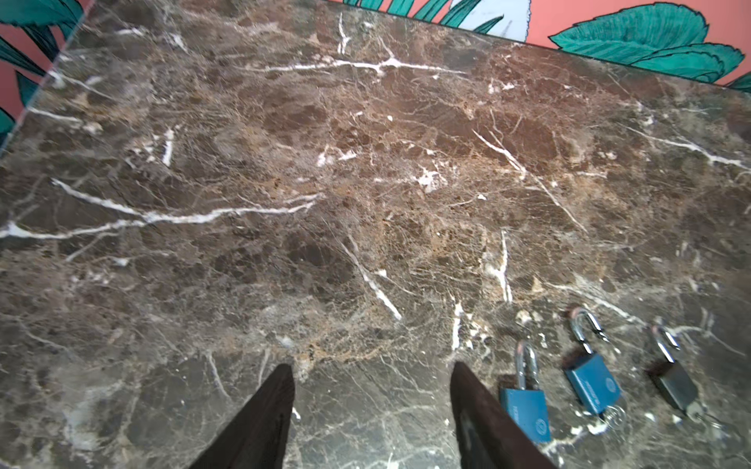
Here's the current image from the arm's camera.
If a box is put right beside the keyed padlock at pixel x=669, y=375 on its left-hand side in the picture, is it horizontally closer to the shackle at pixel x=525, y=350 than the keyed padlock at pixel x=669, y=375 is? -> Yes.
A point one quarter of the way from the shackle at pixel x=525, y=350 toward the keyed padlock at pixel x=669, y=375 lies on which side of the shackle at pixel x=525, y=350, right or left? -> Right.
